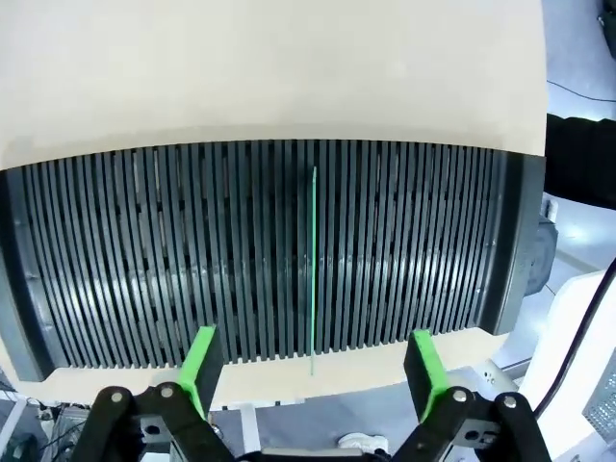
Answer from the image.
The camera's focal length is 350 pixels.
the BCB at 314,242 distance from viewpoint (inches):
10.0
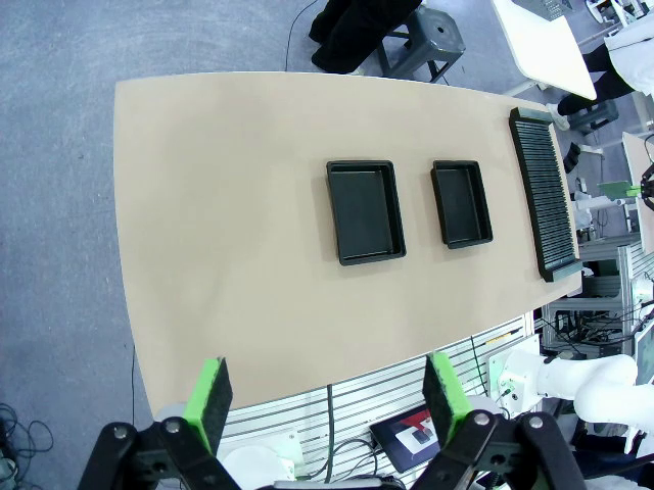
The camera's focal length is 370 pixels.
point 68,22 distance from viewpoint (inches):
46.3
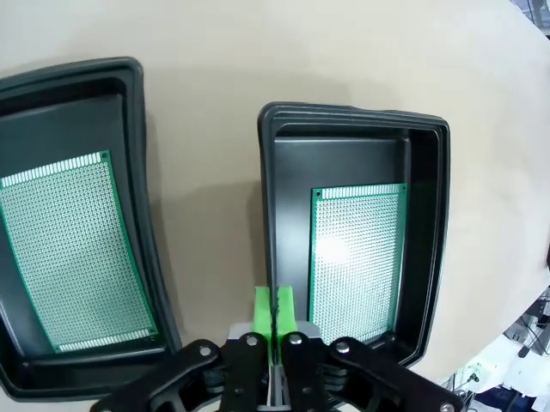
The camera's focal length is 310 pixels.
the tray at 357,119 distance from viewpoint (inches):
5.3
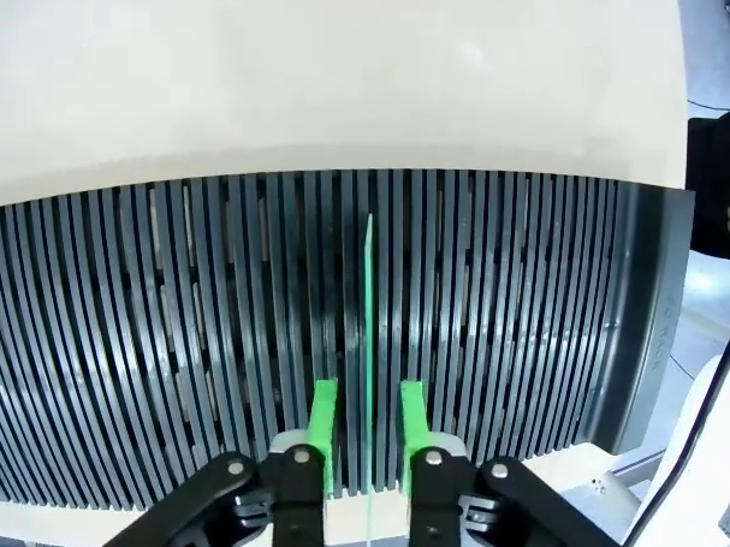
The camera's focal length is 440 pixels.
the standing BCB at 367,303 distance from viewpoint (inches):
7.6
